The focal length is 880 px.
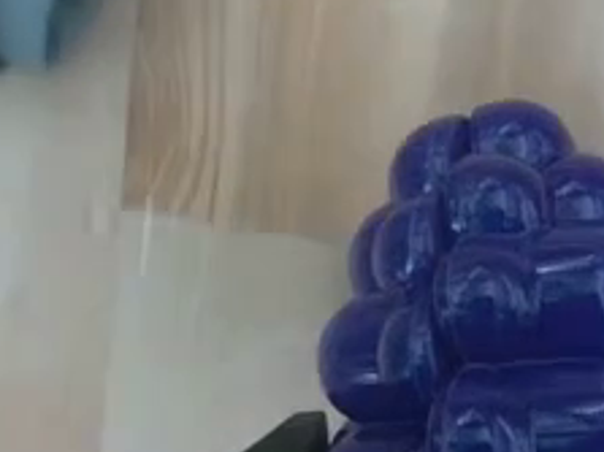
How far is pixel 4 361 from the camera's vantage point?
14.3cm

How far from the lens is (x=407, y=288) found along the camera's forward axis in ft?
0.30

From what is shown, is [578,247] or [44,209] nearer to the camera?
[578,247]

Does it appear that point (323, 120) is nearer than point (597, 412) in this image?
No

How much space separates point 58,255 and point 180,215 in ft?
0.07

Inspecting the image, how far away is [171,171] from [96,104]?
0.01m

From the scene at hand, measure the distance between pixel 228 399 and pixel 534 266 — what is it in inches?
2.71

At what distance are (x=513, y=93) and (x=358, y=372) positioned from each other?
0.177 ft

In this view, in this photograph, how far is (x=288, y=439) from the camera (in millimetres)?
95

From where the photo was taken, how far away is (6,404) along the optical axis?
14.4 centimetres

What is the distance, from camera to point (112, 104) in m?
0.14

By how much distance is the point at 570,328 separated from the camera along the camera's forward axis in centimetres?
8.0

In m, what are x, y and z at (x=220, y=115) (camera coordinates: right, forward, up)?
(-0.011, 0.132, 0.016)

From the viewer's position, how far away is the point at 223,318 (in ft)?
0.45

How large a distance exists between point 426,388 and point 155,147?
0.214ft

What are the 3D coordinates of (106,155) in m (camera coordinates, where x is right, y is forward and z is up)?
(-0.028, 0.136, 0.010)

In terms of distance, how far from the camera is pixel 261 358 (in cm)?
13.6

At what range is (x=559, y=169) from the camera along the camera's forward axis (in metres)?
0.09

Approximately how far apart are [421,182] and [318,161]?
34 mm

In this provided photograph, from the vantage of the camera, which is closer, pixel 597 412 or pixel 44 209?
pixel 597 412

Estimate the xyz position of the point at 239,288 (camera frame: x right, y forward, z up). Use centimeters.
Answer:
(-0.9, 13.5, -1.0)
